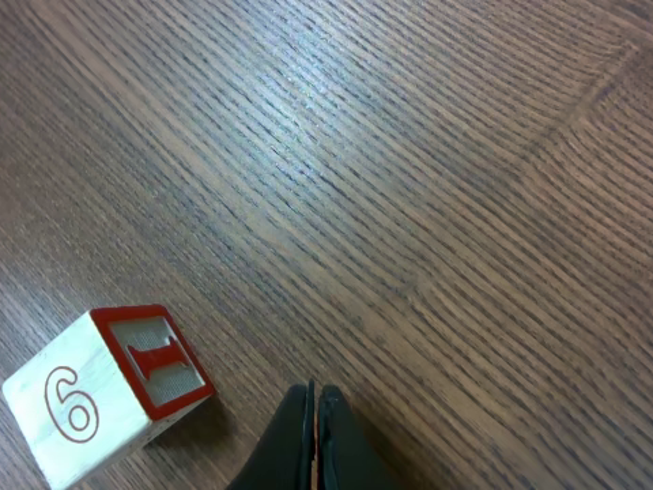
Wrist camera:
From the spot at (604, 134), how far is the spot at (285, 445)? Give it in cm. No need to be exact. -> Approximately 10 centimeters.
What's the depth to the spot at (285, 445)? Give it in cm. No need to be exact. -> 7 centimeters.
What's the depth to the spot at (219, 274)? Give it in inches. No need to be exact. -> Depth: 5 inches.
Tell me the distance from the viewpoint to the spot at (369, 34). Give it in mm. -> 120 millimeters from the camera.
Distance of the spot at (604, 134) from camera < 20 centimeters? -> yes
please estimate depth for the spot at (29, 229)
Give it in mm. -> It's roughly 140 millimeters from the lens.
